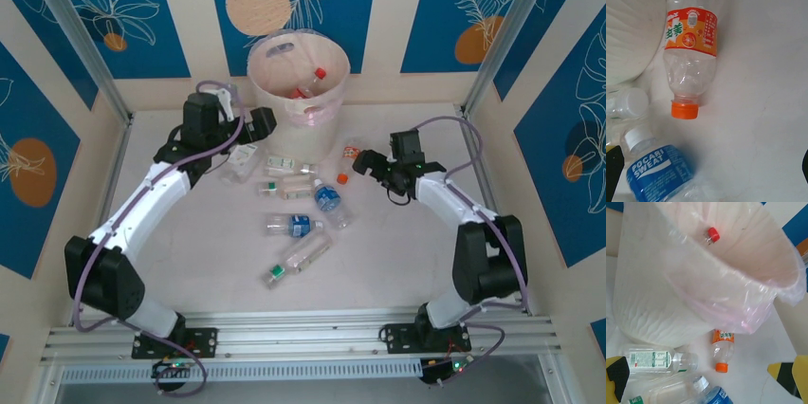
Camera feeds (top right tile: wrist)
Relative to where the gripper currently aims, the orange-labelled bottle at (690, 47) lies 0.02 m left and 0.03 m up.
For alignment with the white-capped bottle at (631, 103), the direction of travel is left.
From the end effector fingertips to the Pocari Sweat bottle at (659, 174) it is 0.12 m.
